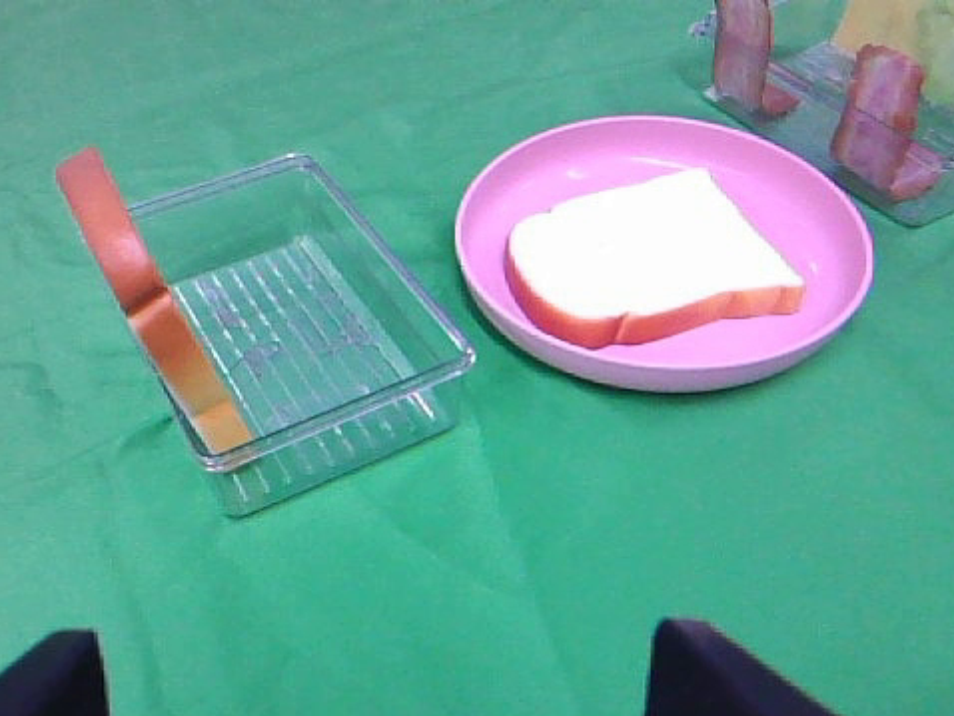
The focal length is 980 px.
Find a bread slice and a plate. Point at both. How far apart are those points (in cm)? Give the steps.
Bread slice: at (647, 260), depth ≈ 51.0 cm
Plate: at (789, 200), depth ≈ 54.8 cm
Gap in the image plane ≈ 9.6 cm
Depth gap = 54.8 - 51.0 = 3.8 cm
Total distance = sqrt(gap in the image plane^2 + depth gap^2) = sqrt(9.6^2 + 3.8^2) = 10.3 cm
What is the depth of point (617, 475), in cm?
45.0
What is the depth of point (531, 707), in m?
0.379
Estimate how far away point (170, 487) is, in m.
0.459
